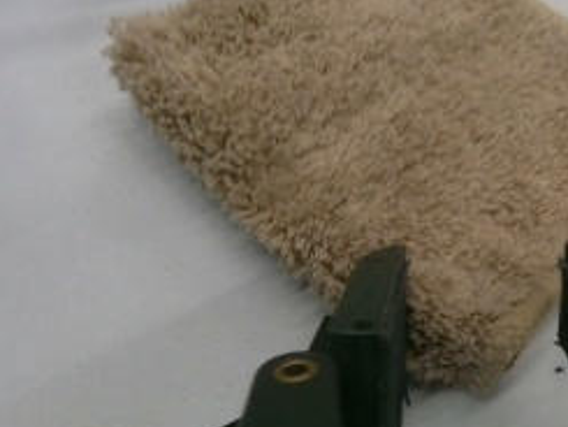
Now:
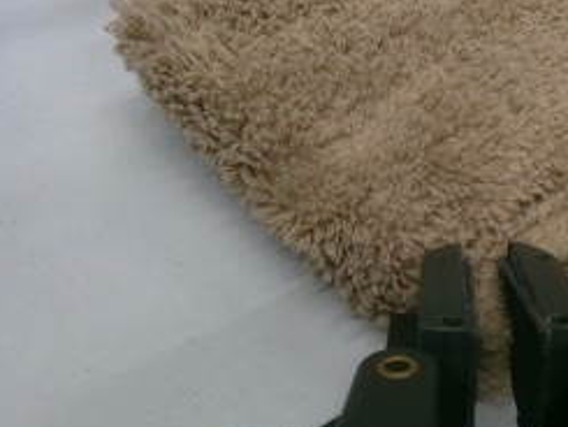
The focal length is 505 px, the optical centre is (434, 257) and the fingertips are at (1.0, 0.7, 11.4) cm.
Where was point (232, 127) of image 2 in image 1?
[216, 138]
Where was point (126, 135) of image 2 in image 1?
[116, 146]
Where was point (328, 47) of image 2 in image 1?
[306, 68]
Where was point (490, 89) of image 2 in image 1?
[455, 116]
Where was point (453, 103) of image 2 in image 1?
[422, 128]
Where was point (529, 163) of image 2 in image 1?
[491, 179]
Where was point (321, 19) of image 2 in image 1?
[300, 44]
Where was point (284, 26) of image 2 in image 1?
[266, 50]
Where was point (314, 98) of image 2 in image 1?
[292, 112]
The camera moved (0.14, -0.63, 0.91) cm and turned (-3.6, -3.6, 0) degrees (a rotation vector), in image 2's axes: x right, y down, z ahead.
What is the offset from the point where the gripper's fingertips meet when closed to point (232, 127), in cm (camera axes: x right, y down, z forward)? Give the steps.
In image 1: (216, 138)
Lens distortion: small
Without the rotation = (216, 138) rotated by (3.6, 3.6, 0) degrees = (249, 107)
Parallax in y = 107 - 127 = -20 px
Pixels from centre = 107 - 257 = -150 px
Depth = (focal length * move down - pixels from centre * move ahead) / parallax = (505 * (-0.63) - (-150) * 0.91) / (-20) = (-318.15 - (-136.5)) / (-20) = -181.65 / (-20) = 9.1 cm
Right of the camera = (x - centre x) * depth / focal length = (232 - 434) * 9.1 / 505 = -3.6 cm
Down from the camera = (y - centre y) * depth / focal length = (127 - 257) * 9.1 / 505 = -2.3 cm
From the fingertips = (right, down, depth) - fingertips = (-3.6, -2.3, 9.1) - (1.0, 0.7, 11.4) = (-4.6, -3.0, -2.3) cm
Would closing now pinch that exact spot? no
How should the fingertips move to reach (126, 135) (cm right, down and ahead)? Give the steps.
In image 1: (116, 146)
Lens distortion: small
Without the rotation = (116, 146) rotated by (3.6, 3.6, 0) degrees = (154, 117)
Parallax in x = 154 - 126 = 28 px
Pixels from centre = 154 - 434 = -280 px
Depth = (focal length * move right - pixels from centre * move ahead) / parallax = (505 * 0.14 - (-280) * 0.91) / 28 = (70.7 - (-254.8)) / 28 = 325.5 / 28 = 11.6 cm
Right of the camera = (x - centre x) * depth / focal length = (126 - 434) * 11.6 / 505 = -7.1 cm
Down from the camera = (y - centre y) * depth / focal length = (135 - 257) * 11.6 / 505 = -2.8 cm
From the fingertips = (right, down, depth) - fingertips = (-7.1, -2.8, 11.6) - (1.0, 0.7, 11.4) = (-8.1, -3.5, 0.2) cm
Would closing now pinch that exact spot? no
